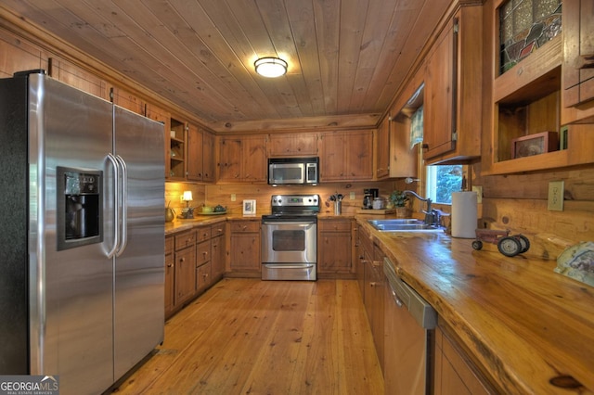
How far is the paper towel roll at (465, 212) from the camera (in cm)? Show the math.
Edges: (464, 191), (463, 238)
True size ≈ 28.1 cm
Size in pixels = √((464 − 463)² + (238 − 191)²) = 47 px
Focal length ≈ 260 px
Distance from the camera = focal length × true size ÷ size in pixels = 260 × 28.1 ÷ 47 = 155.4 cm
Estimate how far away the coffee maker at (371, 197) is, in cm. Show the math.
Edges: (370, 188), (370, 209)
True size ≈ 31.5 cm
Size in pixels = 209 − 188 = 21 px
Distance from the camera = focal length × true size ÷ size in pixels = 260 × 31.5 ÷ 21 = 390.0 cm
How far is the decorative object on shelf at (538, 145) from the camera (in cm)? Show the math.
Edges: (512, 149), (559, 140)
True size ≈ 19.5 cm
Size in pixels = √((559 − 512)² + (149 − 140)²) = 48 px
Distance from the camera = focal length × true size ÷ size in pixels = 260 × 19.5 ÷ 48 = 105.6 cm
